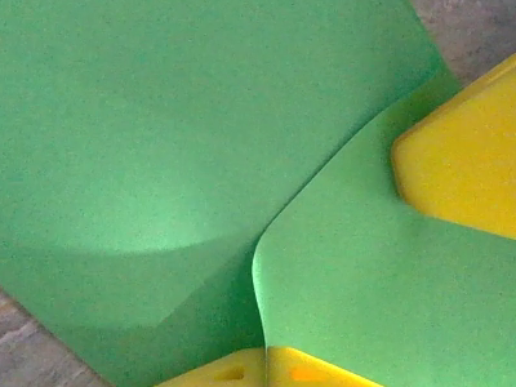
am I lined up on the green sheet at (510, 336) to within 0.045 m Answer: nope
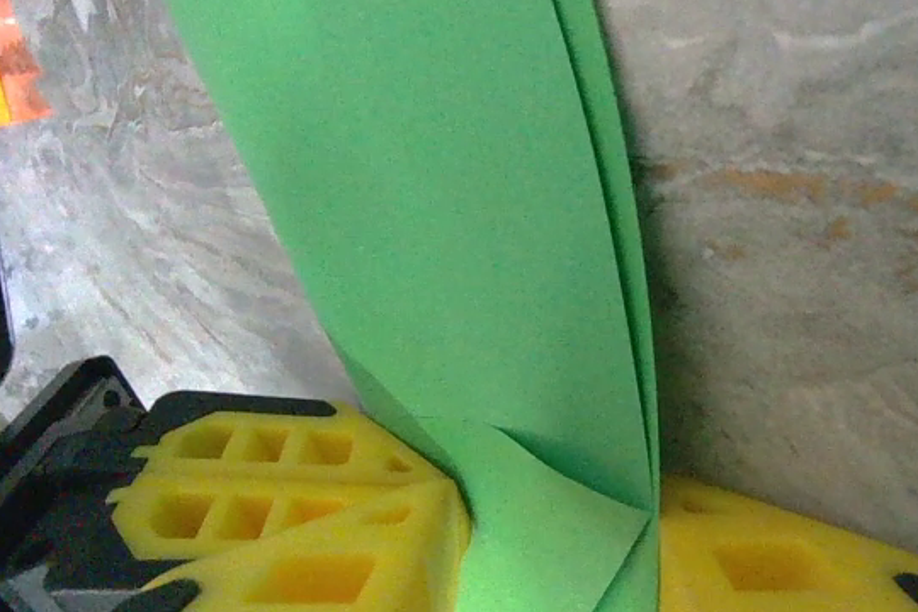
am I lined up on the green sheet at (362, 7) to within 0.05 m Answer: nope
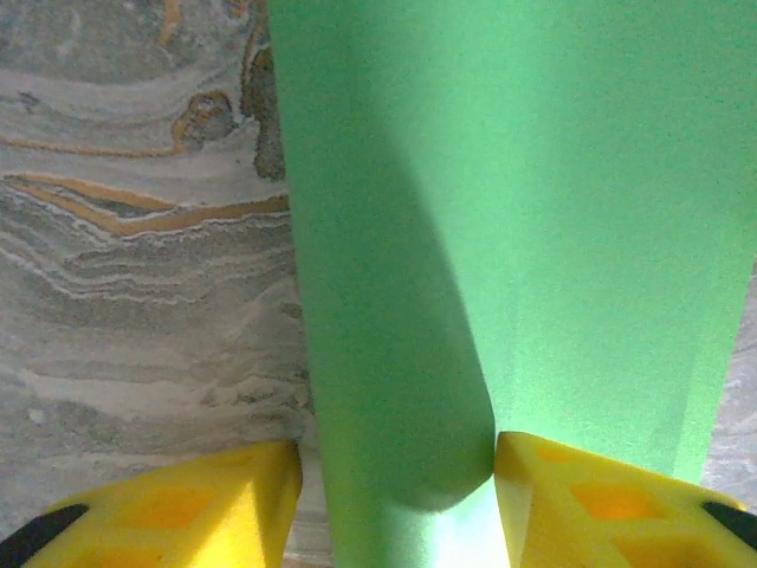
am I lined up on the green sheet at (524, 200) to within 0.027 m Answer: nope
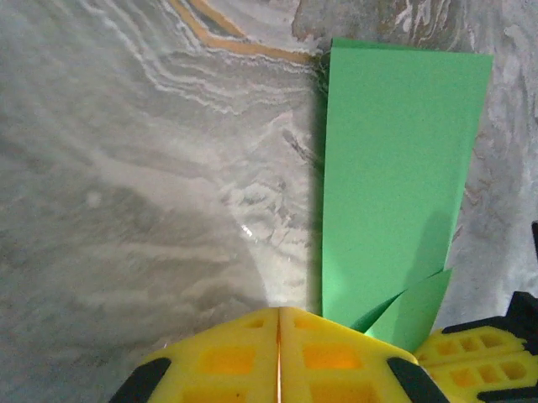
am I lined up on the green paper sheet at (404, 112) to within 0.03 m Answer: nope
